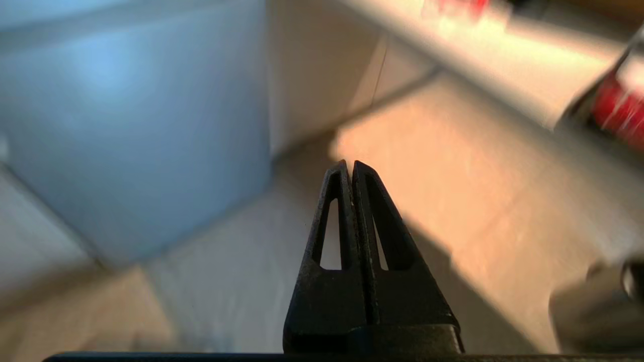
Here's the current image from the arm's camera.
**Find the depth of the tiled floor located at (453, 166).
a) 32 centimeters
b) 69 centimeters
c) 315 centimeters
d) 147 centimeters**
d

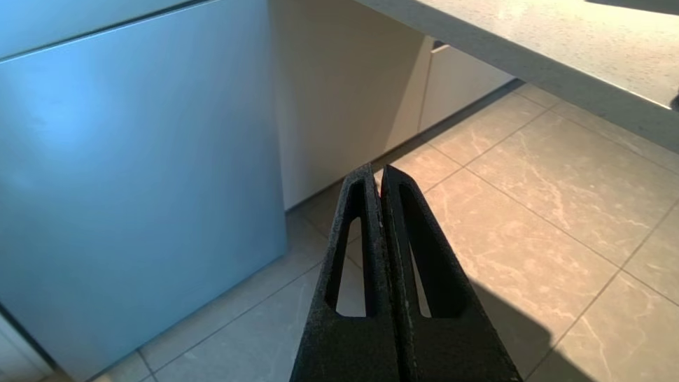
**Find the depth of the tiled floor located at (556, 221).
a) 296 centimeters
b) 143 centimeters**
b

